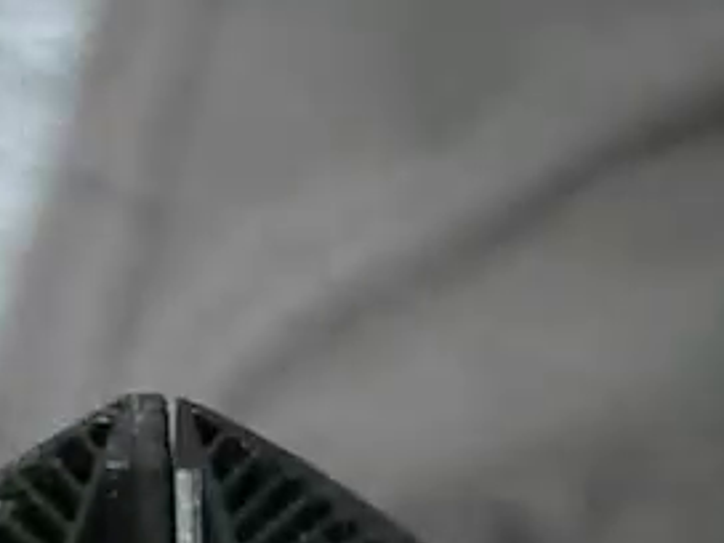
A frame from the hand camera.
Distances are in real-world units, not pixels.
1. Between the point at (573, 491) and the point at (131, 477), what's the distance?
12.5 centimeters
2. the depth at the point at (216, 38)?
19.7 centimeters
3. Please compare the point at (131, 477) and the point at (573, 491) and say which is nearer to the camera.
The point at (131, 477)
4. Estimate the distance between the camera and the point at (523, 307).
21.8 centimeters
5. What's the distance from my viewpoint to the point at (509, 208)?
21.1 centimeters
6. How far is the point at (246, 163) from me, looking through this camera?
20.4 centimeters
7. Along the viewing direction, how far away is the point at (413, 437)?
22.1 centimeters
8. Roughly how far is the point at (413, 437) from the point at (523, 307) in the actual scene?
3.1 centimeters
